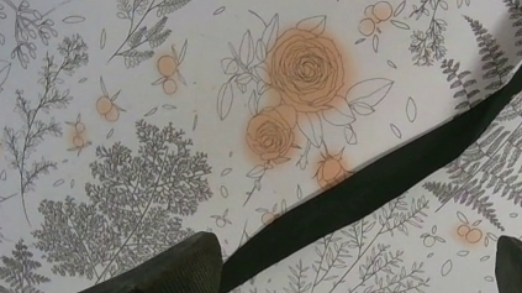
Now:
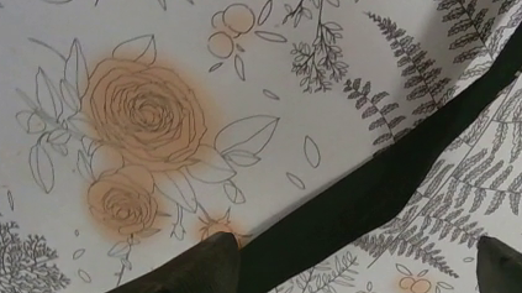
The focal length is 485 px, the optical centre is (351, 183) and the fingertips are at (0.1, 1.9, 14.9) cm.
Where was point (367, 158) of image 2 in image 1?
[448, 118]
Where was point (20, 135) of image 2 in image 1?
[219, 74]
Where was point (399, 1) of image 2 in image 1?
[485, 10]
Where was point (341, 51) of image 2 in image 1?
[443, 39]
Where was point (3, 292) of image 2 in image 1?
[161, 198]
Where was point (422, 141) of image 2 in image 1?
[487, 109]
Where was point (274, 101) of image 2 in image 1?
[393, 69]
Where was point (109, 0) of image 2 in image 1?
out of view
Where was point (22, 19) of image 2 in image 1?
out of view
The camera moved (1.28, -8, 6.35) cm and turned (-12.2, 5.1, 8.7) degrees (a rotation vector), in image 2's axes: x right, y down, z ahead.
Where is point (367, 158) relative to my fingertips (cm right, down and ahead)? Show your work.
Match in image 1: (448, 118)
Lens distortion: small
Without the rotation = (448, 118) rotated by (12.2, -5.1, -8.7) degrees = (389, -2)
Disparity in y = -2 - 158 = -160 px
Pixels from centre = -2 - 183 = -185 px
Depth = (focal length × move down - pixels from centre × move ahead) / disparity = (485 × (-8) - (-185) × 6.35) / (-160) = (-3880 - (-1174.75)) / (-160) = -2705.25 / (-160) = 16.9 cm
Right of the camera = (x - centre x) × depth / focal length = (367 - 351) × 16.9 / 485 = 0.6 cm
Down from the camera = (y - centre y) × depth / focal length = (158 - 183) × 16.9 / 485 = -0.9 cm
Offset = (right, down, depth) - fingertips = (0.6, -0.9, 16.9) - (0.1, 1.9, 14.9) = (0.5, -2.8, 2.0) cm
Is that point where the fingertips would close? no
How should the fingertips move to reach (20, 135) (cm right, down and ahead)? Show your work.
Match in image 1: (219, 74)
Lens distortion: small
Without the rotation = (219, 74) rotated by (12.2, -5.1, -8.7) degrees = (135, -19)
Disparity in y = -19 - 135 = -154 px
Pixels from centre = -19 - 183 = -202 px
Depth = (focal length × move down - pixels from centre × move ahead) / disparity = (485 × (-8) - (-202) × 6.35) / (-154) = (-3880 - (-1282.7)) / (-154) = -2597.3 / (-154) = 16.9 cm
Right of the camera ≈ -11.7 cm
Down from the camera ≈ -1.7 cm
Offset = (right, down, depth) - fingertips = (-11.7, -1.7, 16.9) - (0.1, 1.9, 14.9) = (-11.8, -3.6, 2.0) cm
Is that point where the fingertips would close? no
